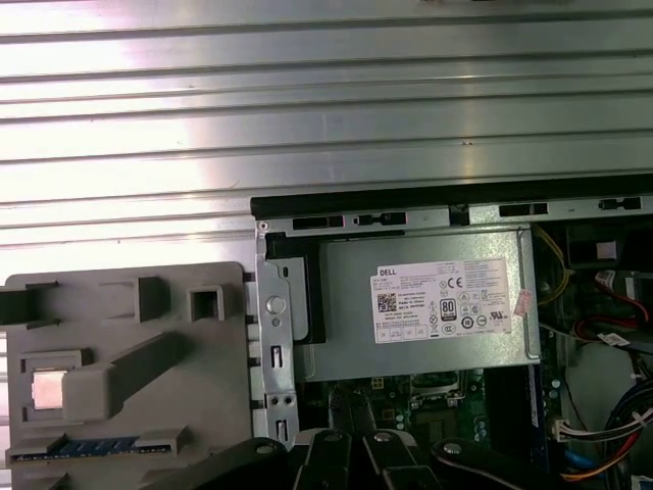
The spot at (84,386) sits 23 centimeters from the camera.
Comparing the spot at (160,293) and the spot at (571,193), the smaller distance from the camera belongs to the spot at (571,193).
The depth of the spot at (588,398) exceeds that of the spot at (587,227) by 15 centimeters.
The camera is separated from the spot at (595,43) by 40 centimeters.
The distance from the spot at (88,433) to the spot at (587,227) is 43 centimeters.
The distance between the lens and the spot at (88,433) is 37 centimeters.
